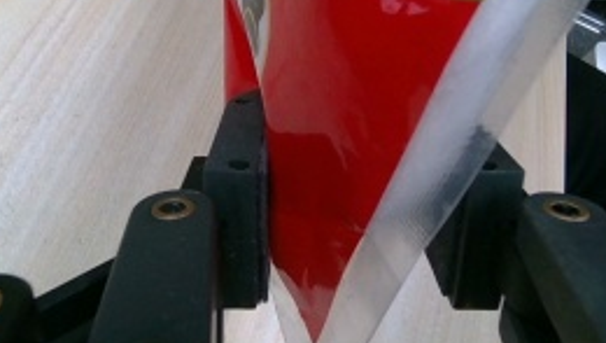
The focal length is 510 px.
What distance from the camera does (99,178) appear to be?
175mm

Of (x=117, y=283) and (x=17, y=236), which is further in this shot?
(x=17, y=236)

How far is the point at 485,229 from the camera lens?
0.08m

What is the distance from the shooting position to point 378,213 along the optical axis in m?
0.08

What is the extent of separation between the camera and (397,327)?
18.3 cm

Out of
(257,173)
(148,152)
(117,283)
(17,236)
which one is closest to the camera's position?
(117,283)

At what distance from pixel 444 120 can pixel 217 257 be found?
0.122ft

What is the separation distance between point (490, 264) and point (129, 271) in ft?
0.19

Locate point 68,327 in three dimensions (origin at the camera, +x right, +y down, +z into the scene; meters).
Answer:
(-0.031, 0.020, 0.068)

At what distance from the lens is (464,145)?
69 mm

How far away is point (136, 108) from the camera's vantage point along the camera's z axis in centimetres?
18.8

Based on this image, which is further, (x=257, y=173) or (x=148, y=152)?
(x=148, y=152)

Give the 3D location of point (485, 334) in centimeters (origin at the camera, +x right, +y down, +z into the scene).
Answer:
(6.8, 6.0, 19.0)

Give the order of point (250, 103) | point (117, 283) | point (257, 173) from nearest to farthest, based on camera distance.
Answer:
point (117, 283) → point (257, 173) → point (250, 103)

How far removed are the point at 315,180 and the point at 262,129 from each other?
0.060 ft

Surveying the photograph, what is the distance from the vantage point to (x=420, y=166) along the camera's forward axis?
2.81 inches

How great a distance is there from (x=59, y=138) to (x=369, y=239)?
13.8 cm

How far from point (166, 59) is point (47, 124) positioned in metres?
0.05

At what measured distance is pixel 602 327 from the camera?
5.5cm

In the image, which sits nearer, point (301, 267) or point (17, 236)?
point (301, 267)

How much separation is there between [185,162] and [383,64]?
0.426ft

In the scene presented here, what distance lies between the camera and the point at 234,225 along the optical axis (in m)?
0.09

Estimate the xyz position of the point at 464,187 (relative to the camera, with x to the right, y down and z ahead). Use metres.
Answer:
(0.023, 0.002, 0.073)
